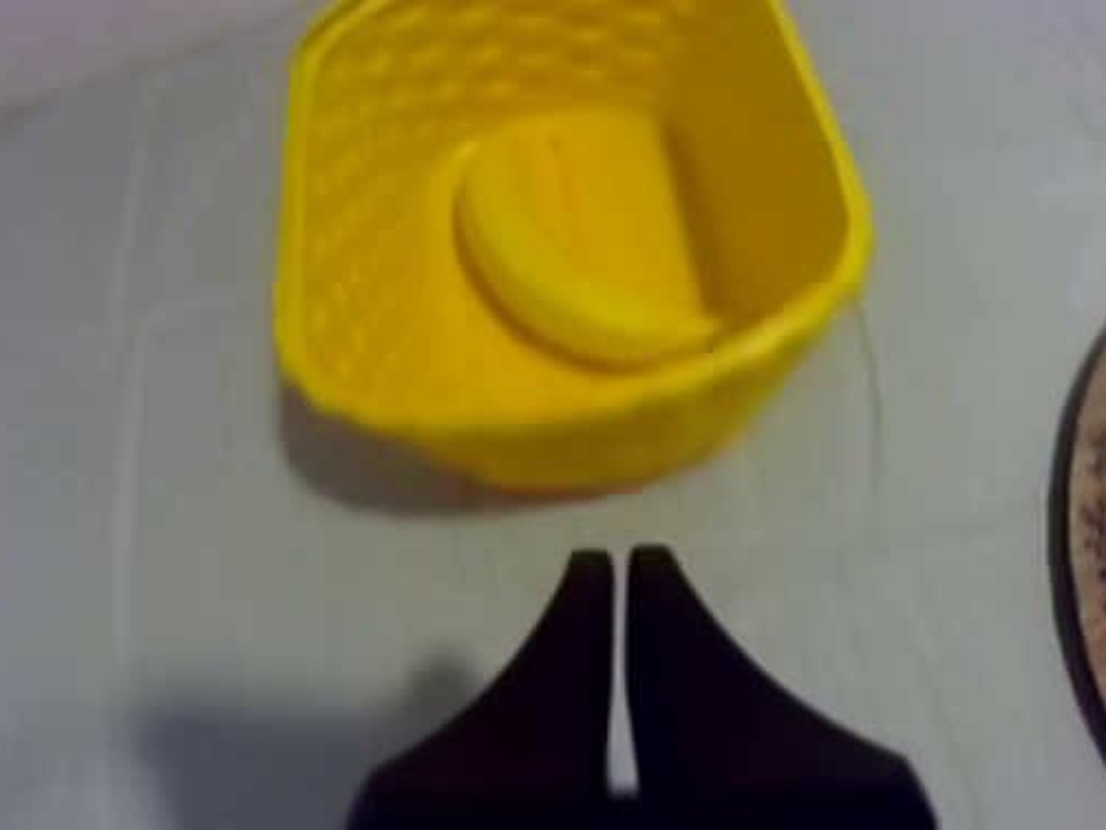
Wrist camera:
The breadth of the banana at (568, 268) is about 3.9 inches.
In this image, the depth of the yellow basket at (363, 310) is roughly 12.9 inches.
